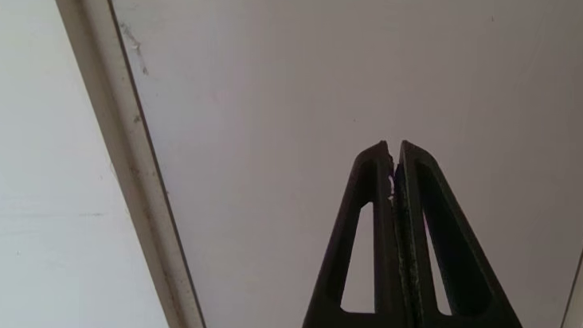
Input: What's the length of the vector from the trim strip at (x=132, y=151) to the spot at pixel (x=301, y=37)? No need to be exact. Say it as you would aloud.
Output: twenty-four centimetres
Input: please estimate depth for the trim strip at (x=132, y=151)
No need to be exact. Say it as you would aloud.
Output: sixty-one centimetres
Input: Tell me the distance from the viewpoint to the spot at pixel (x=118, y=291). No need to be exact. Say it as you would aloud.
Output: seventy centimetres
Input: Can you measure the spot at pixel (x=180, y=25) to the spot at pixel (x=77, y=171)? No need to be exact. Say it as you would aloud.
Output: twenty-one centimetres
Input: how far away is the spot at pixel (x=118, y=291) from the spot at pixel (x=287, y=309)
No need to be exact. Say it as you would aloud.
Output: twenty-three centimetres
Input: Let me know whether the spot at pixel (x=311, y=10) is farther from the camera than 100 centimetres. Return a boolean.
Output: false
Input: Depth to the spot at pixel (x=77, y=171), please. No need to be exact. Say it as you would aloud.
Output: sixty centimetres
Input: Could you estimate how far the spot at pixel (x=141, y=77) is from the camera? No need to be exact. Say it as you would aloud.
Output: fifty-six centimetres
